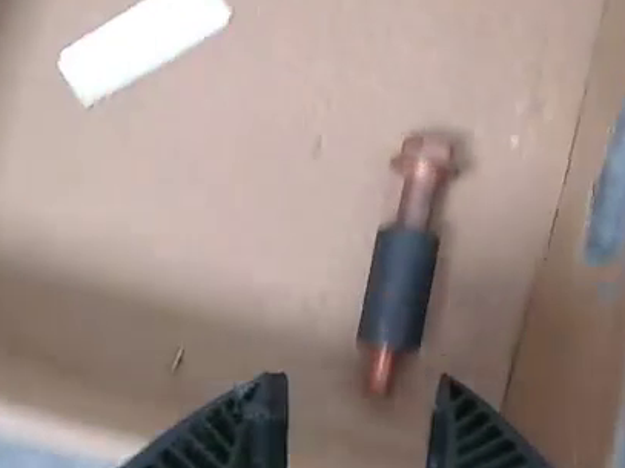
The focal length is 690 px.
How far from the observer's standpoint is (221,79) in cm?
21.3

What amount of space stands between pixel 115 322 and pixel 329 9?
11.3 cm

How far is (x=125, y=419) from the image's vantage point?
0.172m

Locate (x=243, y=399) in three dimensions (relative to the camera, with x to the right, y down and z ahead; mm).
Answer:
(-12, 29, 118)

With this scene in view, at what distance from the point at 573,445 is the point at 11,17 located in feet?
0.646

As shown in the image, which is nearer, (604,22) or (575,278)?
(575,278)

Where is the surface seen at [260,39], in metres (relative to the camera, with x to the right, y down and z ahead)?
(-0.016, -0.059, 0.215)

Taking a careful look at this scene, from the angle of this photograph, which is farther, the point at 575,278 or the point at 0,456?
the point at 0,456

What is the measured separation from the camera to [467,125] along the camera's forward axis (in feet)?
0.690

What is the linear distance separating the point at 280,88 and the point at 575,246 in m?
0.097

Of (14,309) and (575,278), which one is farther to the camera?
(14,309)

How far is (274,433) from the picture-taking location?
114 mm

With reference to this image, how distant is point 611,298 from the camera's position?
0.506ft

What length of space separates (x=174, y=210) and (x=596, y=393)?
12.6 centimetres

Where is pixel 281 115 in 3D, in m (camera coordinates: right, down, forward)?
(-0.009, -0.035, 0.211)

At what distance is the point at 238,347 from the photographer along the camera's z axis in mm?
202

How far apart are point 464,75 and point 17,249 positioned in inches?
5.60

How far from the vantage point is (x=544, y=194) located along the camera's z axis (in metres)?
0.206

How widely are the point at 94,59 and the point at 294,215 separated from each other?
0.075m

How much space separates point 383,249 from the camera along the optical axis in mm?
196

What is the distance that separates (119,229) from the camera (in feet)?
0.679
